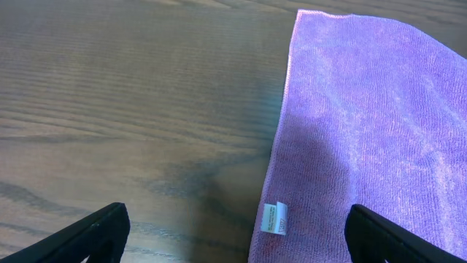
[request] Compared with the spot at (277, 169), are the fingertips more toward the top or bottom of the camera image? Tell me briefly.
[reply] The fingertips are closer to the bottom edge than the spot at (277, 169).
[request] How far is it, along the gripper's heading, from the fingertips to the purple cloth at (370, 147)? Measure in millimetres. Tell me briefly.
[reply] 115 millimeters ahead.
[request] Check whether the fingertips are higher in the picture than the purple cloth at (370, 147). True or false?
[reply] False.
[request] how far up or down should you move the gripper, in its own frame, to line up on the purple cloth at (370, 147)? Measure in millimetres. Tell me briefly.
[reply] It's 34 millimeters down.
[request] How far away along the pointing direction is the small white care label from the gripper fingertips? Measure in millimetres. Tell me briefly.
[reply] I'd say 69 millimeters.
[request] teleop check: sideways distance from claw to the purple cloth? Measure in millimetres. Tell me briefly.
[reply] That's 123 millimeters to the right.
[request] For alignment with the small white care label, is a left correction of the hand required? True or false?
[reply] False
